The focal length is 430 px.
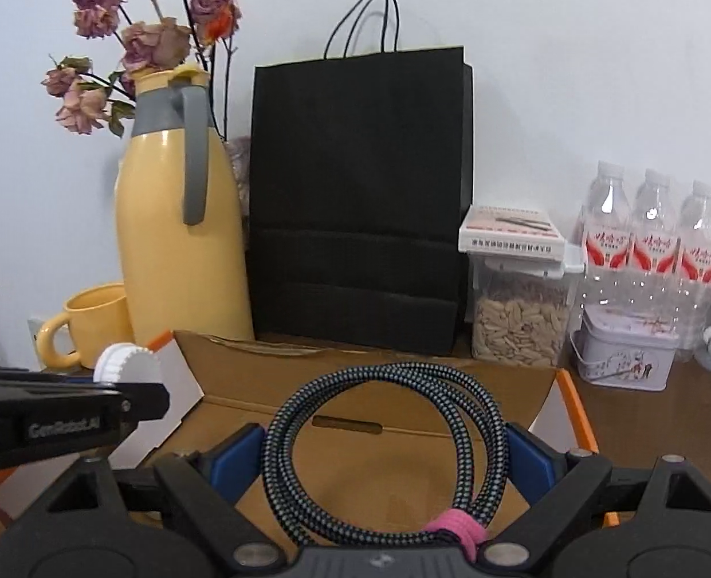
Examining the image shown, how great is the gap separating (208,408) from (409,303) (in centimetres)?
23.4

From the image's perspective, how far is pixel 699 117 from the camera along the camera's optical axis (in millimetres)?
370

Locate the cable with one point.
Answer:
(383, 448)

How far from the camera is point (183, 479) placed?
2.99 inches

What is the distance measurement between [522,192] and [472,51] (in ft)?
0.624

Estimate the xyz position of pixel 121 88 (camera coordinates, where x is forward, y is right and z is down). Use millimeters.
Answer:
(502, -342, -298)

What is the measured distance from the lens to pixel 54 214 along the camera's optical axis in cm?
83.5

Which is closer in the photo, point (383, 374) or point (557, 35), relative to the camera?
point (383, 374)

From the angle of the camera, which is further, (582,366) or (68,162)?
(68,162)

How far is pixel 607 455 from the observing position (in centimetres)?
28.5

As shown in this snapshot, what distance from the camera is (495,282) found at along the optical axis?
0.408 m

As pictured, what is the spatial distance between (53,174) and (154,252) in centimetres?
71.4

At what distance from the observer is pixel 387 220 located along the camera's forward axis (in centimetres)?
44.7

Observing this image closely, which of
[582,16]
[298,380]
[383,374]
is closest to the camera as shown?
[383,374]

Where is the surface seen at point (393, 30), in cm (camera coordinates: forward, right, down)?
(48.3, 4.4, -34.0)

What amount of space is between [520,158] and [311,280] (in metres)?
0.295

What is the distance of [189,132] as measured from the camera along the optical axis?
12.86 inches

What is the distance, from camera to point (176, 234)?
378 millimetres
